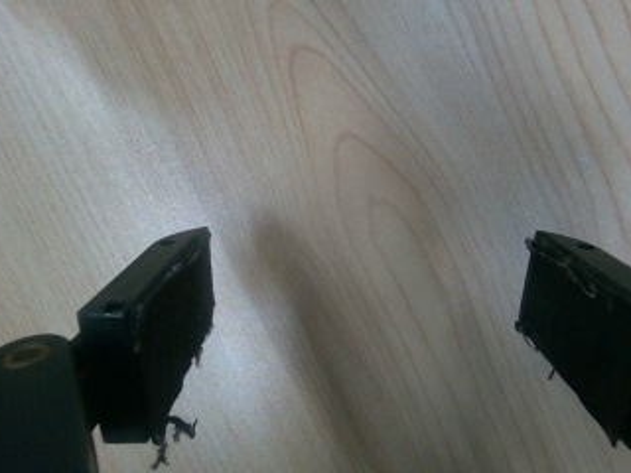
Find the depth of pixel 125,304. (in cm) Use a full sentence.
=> Seen from the camera, pixel 125,304 lies at a depth of 6.8 cm.
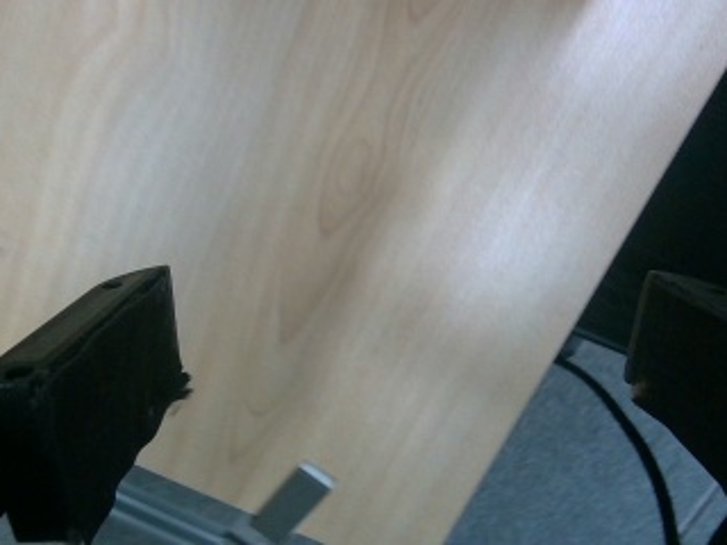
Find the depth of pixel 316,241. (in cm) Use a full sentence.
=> Seen from the camera, pixel 316,241 lies at a depth of 23.1 cm.
